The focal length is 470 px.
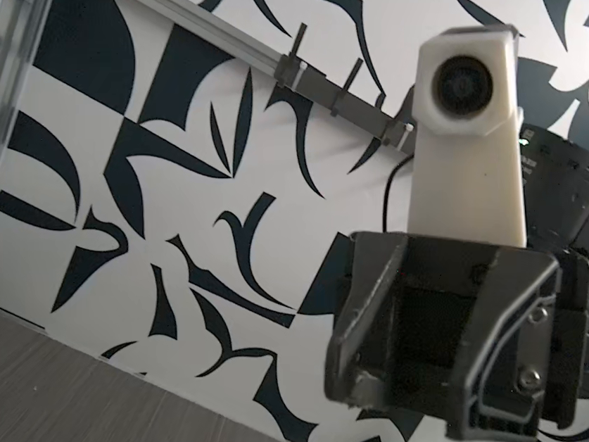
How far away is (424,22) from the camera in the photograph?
0.620 meters

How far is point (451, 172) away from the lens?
18.9 centimetres

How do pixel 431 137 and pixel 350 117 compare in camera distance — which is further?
pixel 350 117

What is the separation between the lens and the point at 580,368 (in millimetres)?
166

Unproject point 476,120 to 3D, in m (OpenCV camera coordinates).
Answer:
(0.066, -0.034, 0.167)

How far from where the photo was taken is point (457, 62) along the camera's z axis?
166 mm

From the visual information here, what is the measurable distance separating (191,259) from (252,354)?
16.9 cm

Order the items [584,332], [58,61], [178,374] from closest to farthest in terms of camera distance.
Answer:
[584,332], [58,61], [178,374]

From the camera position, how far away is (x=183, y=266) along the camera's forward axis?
0.710m

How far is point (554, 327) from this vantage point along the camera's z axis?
0.169 m

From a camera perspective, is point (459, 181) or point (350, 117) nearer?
point (459, 181)

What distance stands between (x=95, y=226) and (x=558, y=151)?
24.83 inches

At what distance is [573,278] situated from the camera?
0.568 feet

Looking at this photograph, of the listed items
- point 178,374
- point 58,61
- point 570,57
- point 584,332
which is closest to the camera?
point 584,332

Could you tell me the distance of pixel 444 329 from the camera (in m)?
0.186

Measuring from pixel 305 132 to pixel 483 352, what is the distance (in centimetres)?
56.0

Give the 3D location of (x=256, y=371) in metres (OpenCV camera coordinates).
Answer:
(-0.056, 0.224, 0.742)

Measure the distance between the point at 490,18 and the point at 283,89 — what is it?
0.930ft

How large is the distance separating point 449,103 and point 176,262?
1.944ft

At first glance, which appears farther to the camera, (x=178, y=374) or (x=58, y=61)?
(x=178, y=374)

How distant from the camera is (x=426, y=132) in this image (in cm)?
18.8

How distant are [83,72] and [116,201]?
16.4 cm

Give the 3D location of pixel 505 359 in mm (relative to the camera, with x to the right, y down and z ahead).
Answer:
(76, 46, 160)
